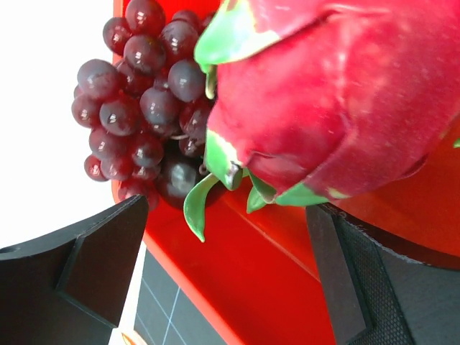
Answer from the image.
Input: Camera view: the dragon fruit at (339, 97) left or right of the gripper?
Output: Right
